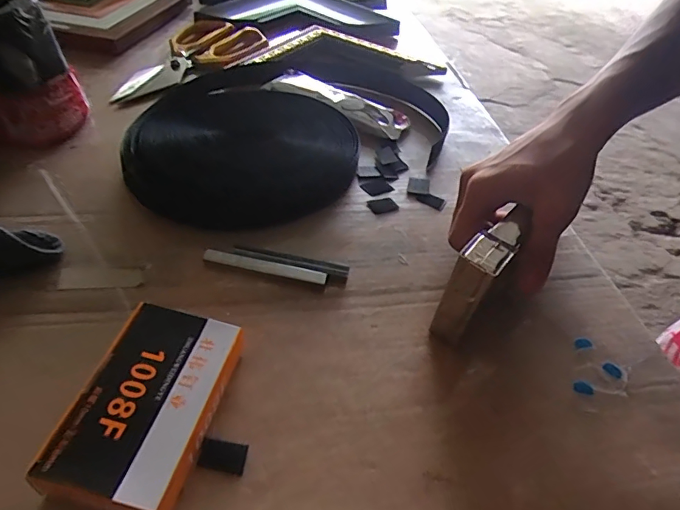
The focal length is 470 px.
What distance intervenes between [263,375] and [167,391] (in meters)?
0.064

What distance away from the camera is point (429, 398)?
0.291 meters

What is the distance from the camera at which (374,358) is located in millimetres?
309

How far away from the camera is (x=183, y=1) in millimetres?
698

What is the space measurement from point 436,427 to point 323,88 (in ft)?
1.255

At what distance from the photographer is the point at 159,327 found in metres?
0.268

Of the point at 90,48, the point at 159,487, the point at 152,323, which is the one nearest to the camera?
the point at 159,487

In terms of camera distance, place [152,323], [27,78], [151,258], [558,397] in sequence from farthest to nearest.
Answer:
[27,78] > [151,258] > [558,397] > [152,323]

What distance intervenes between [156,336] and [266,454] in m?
0.089

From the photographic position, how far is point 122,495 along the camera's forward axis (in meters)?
0.206

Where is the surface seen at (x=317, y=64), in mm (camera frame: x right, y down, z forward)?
(-27, -229, 570)

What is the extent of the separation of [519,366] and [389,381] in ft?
0.286

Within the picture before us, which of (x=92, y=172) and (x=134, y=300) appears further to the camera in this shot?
(x=92, y=172)

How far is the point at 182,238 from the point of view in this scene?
1.170 feet

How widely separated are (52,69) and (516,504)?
1.610 ft

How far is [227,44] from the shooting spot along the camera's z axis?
1.968 feet

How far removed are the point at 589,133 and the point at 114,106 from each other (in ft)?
1.454

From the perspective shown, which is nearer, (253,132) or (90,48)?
(253,132)

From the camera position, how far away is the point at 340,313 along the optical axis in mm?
330

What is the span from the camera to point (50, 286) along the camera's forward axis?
31.7cm

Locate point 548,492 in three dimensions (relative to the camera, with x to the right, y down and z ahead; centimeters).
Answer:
(11.2, 12.8, 25.3)

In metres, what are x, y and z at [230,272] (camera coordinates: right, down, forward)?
(-0.079, 0.013, 0.339)
